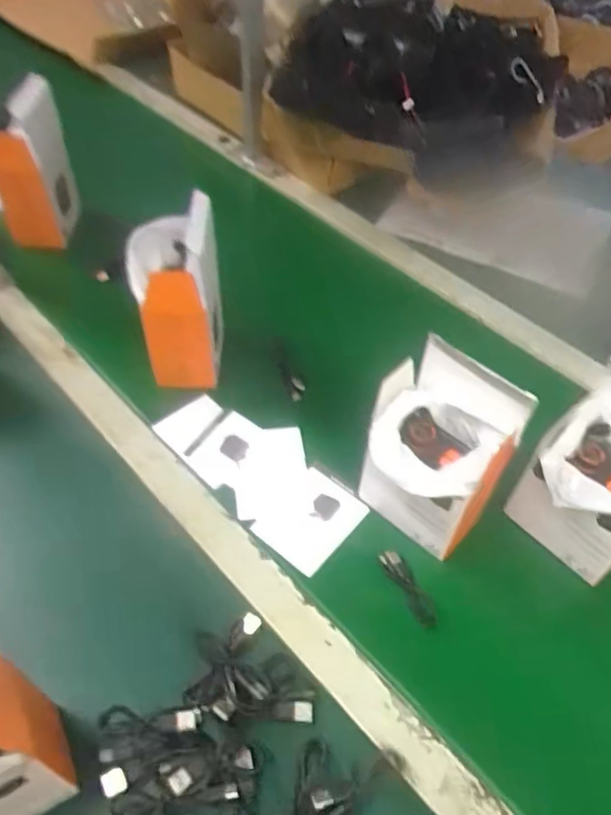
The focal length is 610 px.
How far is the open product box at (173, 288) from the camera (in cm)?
60.5
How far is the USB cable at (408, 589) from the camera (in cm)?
52.1
